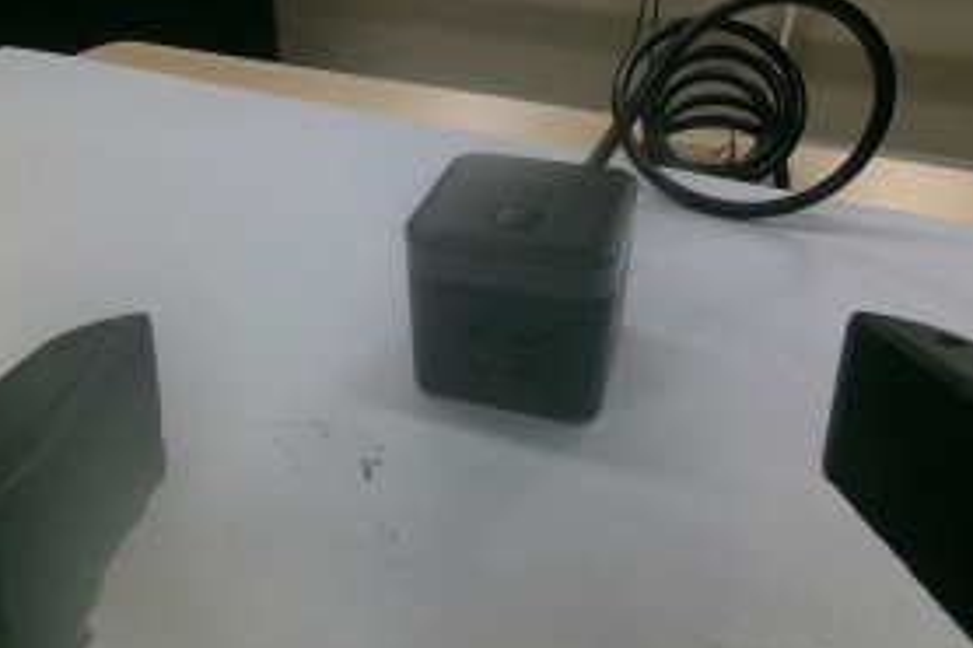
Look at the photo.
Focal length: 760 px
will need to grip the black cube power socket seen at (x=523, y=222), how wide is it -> 0.057 metres
